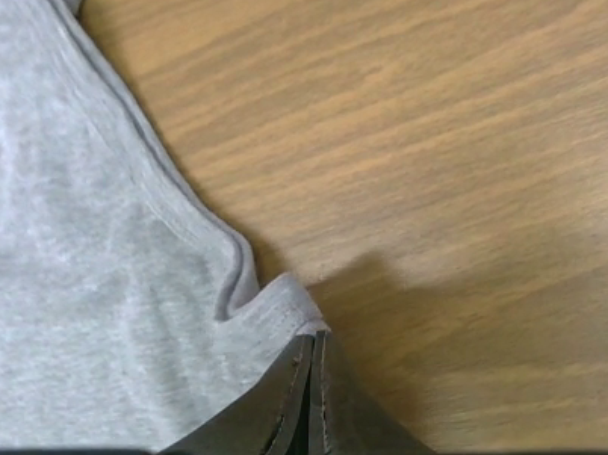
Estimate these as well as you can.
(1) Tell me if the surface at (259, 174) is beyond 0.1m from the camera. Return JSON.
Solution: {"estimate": true}
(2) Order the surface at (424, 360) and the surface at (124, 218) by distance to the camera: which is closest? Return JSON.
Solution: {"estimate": "surface at (424, 360)"}
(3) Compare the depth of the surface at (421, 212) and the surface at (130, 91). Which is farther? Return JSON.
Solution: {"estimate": "surface at (130, 91)"}
